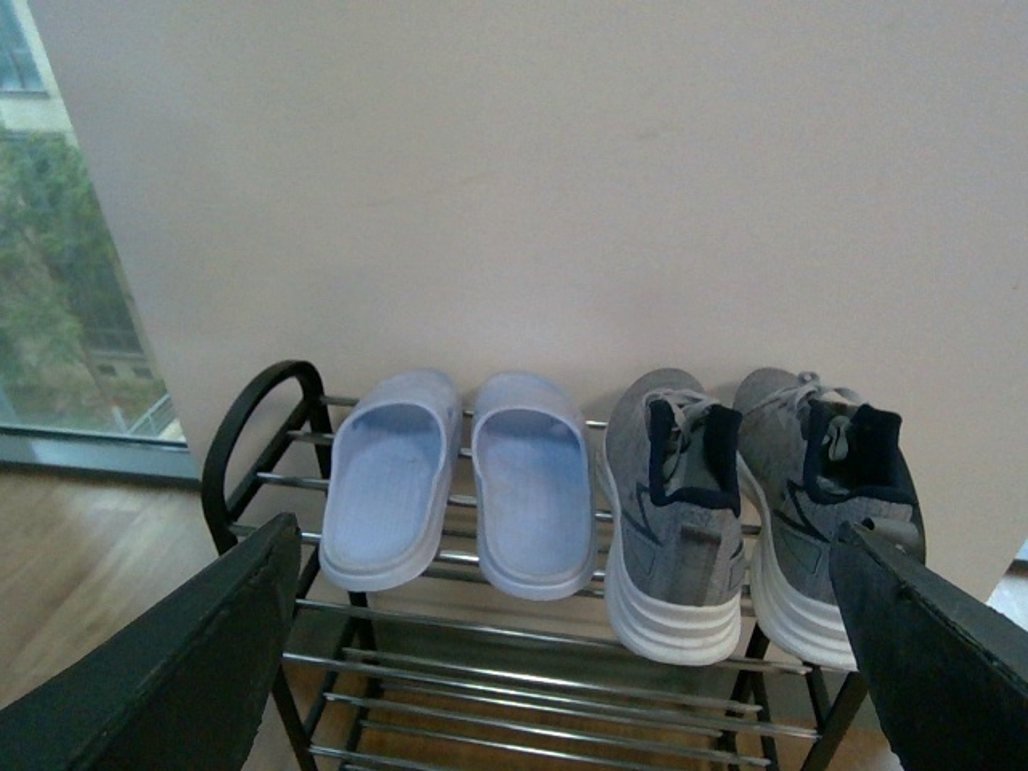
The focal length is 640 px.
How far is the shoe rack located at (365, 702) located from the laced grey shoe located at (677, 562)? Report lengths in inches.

23.5 inches

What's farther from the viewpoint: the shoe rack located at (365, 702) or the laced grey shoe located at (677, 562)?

the shoe rack

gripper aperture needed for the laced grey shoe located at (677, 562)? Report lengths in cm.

7.4 centimetres

